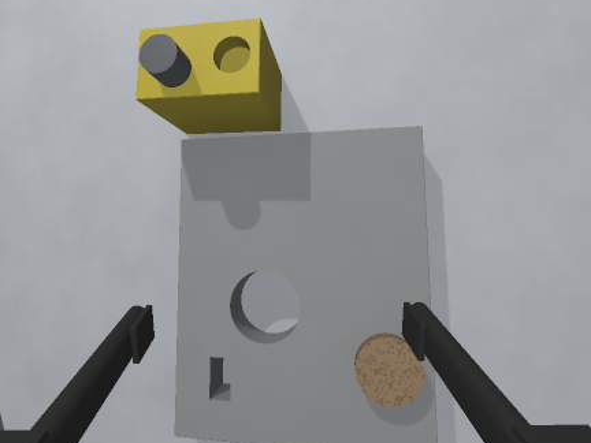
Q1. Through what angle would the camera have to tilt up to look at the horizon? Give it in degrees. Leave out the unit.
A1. 82

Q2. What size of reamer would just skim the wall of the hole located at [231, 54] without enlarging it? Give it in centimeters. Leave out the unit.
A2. 2

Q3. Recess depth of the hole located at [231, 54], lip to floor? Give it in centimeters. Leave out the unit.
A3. 1

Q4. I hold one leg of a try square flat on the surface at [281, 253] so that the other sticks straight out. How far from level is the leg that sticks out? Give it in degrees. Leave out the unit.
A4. 90

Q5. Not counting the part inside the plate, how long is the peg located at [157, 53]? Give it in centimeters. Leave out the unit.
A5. 2

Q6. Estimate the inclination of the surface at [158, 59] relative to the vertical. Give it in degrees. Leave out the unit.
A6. 90

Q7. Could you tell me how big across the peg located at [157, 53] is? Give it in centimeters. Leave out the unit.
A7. 2

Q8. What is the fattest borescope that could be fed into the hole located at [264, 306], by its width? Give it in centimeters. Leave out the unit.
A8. 4

